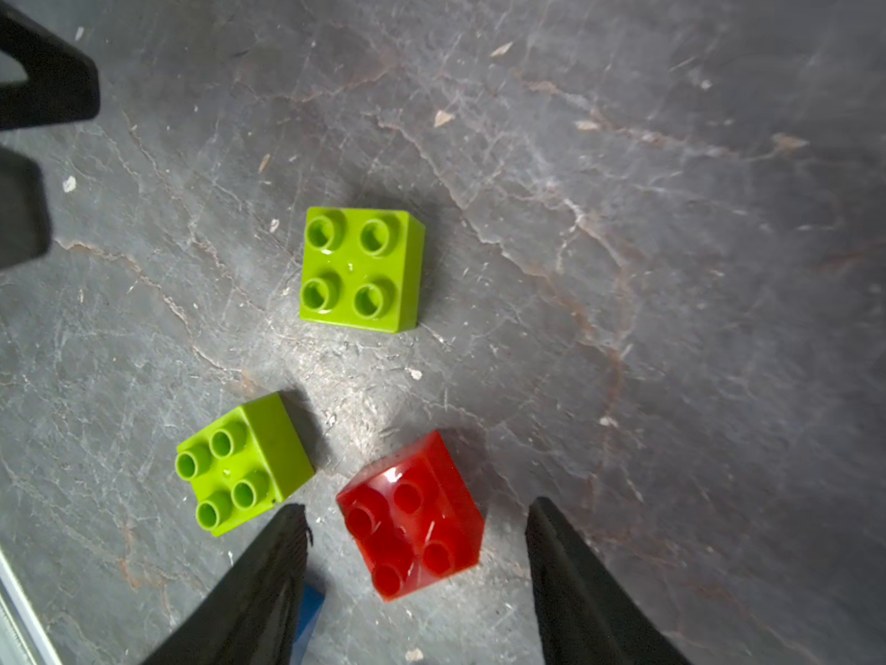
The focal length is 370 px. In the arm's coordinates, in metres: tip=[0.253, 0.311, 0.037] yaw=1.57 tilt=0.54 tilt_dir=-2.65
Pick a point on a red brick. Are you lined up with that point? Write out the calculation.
Red brick: pixel (409, 521)
Where the gripper would land: (420, 526)
Offset right in the image ≈ -0.003 m
Offset up in the image ≈ 0.000 m
Image right, in the arm's axes = (cos(yaw), sin(yaw)) = (cos(1.57), sin(1.57)) = (0.001, 1.000)
Image up, in the arm's axes = (-sin(yaw), cos(yaw)) = (-1.000, 0.001)
Move = offset right × image right + offset up × image up = -0.003 × (0.001, 1.000) + 0.000 × (-1.000, 0.001) = (0.000, -0.003) m
New position = tip + move = (0.253, 0.311) + (0.000, -0.003) = (0.253, 0.308) m
Distance to move = √(0.000² + (-0.003)²) = 0.003 m
Lined up (within 0.02 m)? 0.003 < 0.02, so yes
